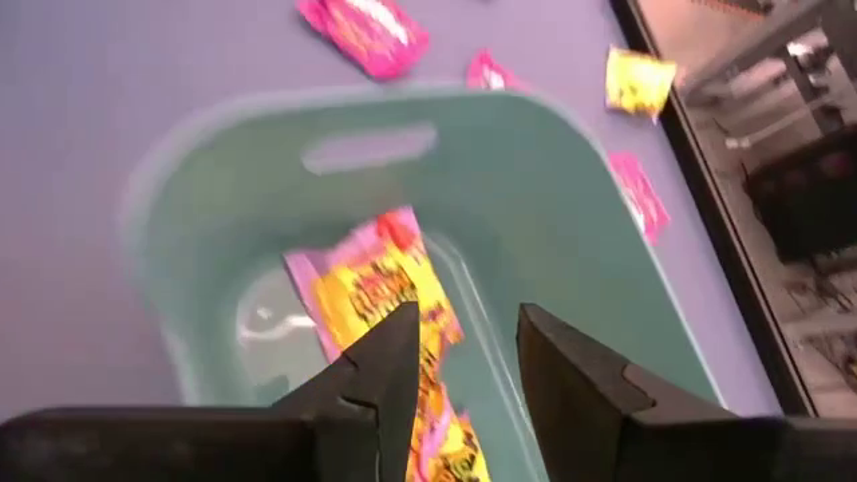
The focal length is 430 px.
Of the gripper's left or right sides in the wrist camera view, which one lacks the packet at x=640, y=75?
left
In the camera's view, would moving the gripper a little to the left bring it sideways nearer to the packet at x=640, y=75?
no
